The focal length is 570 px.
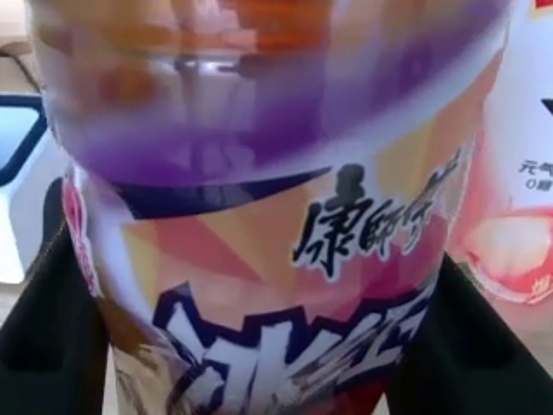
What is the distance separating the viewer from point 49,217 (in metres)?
0.33

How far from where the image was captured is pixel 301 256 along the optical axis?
7.1cm

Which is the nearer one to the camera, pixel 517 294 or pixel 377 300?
pixel 377 300

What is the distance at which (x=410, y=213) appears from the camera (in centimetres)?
7.5

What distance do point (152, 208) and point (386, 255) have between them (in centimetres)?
3.1

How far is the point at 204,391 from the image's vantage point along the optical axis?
81 millimetres

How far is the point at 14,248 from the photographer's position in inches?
11.44

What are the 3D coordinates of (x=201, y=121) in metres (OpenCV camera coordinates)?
(-0.009, -0.009, 0.062)

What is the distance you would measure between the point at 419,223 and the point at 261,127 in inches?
1.08

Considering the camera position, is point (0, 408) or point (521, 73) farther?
point (521, 73)

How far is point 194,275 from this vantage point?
72mm

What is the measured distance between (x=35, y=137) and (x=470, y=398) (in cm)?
30.8

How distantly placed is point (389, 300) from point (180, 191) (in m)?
0.03

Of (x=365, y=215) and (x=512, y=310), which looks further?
(x=512, y=310)

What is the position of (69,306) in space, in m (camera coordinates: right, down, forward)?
(-0.034, 0.016, 0.087)

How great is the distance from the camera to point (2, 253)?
291 millimetres

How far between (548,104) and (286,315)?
0.553ft

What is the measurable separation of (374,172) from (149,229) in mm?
28

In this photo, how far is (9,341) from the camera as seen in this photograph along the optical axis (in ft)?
0.26

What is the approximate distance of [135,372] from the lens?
0.09 metres

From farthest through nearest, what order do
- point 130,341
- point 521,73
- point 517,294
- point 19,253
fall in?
point 19,253, point 517,294, point 521,73, point 130,341

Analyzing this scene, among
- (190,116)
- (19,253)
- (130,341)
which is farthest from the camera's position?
(19,253)

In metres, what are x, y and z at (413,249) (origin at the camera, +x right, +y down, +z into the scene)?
(0.018, 0.006, 0.079)
